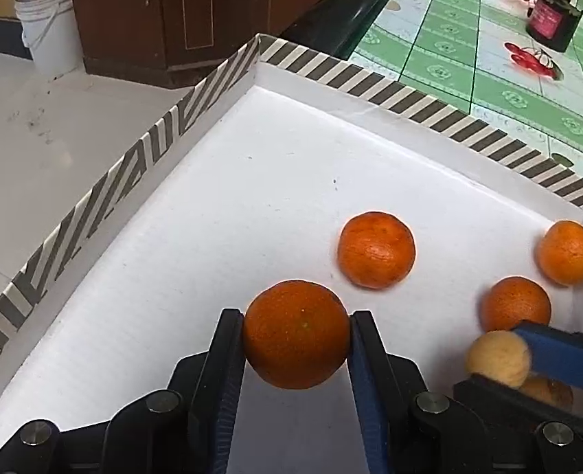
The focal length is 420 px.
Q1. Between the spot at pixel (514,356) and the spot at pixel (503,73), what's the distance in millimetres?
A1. 301 mm.

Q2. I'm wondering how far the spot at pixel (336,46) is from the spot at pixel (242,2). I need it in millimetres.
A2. 1184 mm.

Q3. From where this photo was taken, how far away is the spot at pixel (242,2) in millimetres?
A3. 1268 mm.

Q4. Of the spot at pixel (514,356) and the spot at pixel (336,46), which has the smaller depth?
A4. The spot at pixel (514,356).

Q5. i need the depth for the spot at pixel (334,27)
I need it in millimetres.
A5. 318 mm.

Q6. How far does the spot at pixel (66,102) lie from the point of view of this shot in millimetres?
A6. 1389 mm.

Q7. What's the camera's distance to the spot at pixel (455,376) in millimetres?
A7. 160 mm.

